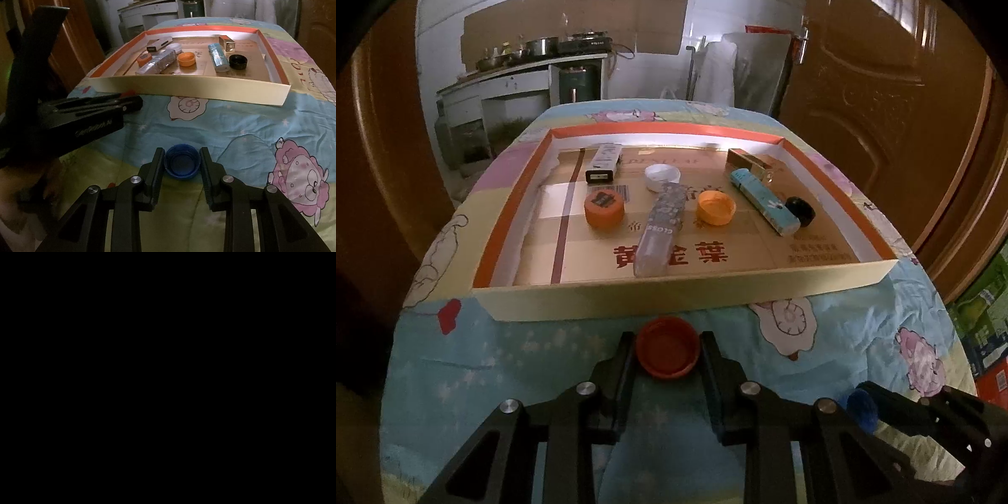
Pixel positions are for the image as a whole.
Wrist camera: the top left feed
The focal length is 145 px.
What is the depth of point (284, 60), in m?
0.22
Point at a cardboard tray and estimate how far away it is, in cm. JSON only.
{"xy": [193, 90], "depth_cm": 17.2}
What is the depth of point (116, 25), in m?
2.14
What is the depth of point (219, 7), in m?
1.55
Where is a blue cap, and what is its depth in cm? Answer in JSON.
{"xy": [182, 163], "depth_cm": 11.8}
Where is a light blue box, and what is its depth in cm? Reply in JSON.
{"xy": [218, 57], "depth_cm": 21.5}
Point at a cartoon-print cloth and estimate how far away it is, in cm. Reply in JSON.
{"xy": [244, 127], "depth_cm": 13.9}
